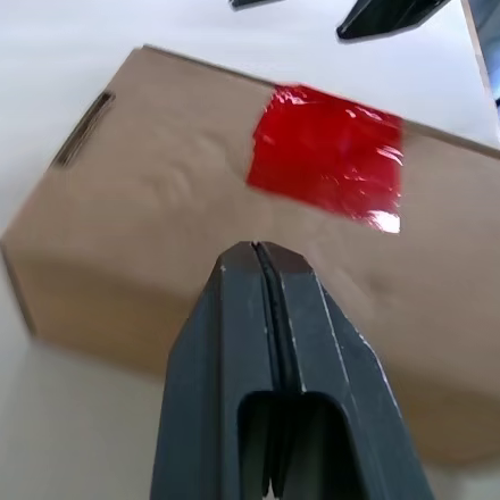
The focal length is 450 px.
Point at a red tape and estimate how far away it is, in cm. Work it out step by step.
Pixel: (327, 152)
Edges: (255, 129), (399, 176)
Apparent size = √((399 - 255)² + (176 - 129)²) = 151 px
True size ≈ 4.9 cm
Distance from the camera = focal length · true size / apparent size = 450 · 4.9 / 151 = 14.6 cm
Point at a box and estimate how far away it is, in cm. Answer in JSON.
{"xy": [100, 222], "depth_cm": 11.7}
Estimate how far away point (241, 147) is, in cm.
14.2
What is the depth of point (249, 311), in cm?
6.5
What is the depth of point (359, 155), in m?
0.147
